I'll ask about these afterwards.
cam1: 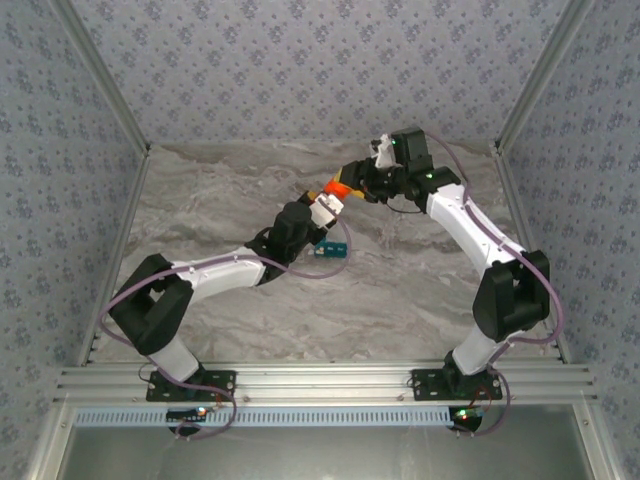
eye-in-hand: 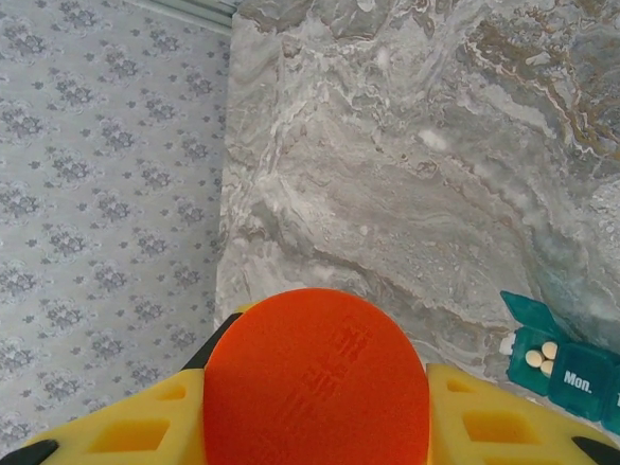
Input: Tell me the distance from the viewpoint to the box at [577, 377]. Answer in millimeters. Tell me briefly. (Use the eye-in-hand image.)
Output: About 242 mm from the camera.
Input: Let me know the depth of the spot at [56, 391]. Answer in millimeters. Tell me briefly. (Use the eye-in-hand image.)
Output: 644 mm.
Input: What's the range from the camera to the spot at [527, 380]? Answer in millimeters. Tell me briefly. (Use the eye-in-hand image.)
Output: Depth: 270 mm.
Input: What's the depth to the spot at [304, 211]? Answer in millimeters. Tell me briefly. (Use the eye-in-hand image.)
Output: 512 mm or so.
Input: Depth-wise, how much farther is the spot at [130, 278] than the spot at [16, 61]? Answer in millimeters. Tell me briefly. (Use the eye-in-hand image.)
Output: Estimated 115 mm.
